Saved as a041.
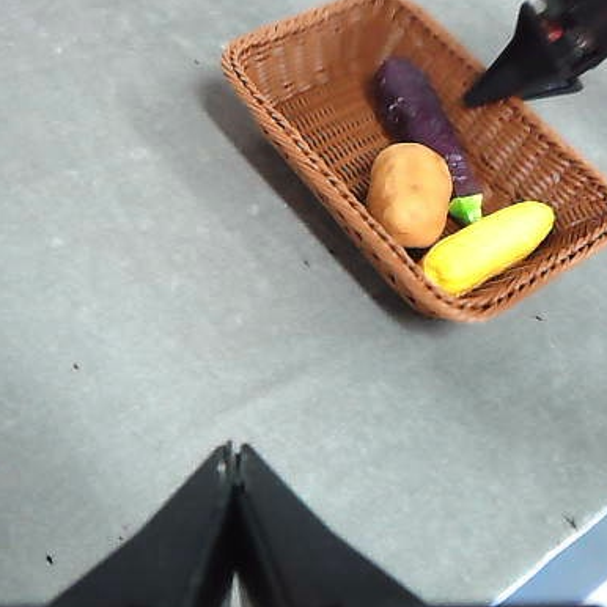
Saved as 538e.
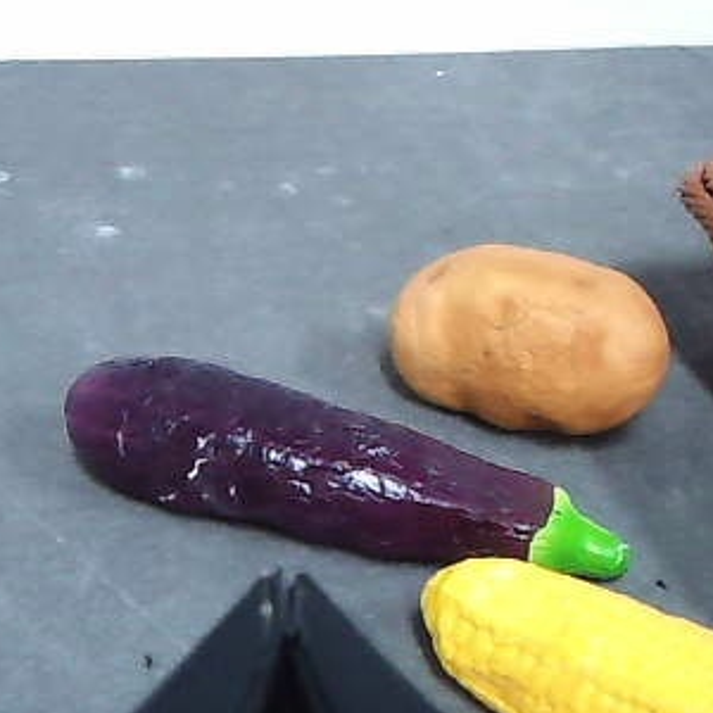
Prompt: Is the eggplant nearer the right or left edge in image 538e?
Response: left

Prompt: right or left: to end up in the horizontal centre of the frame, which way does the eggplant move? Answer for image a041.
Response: left

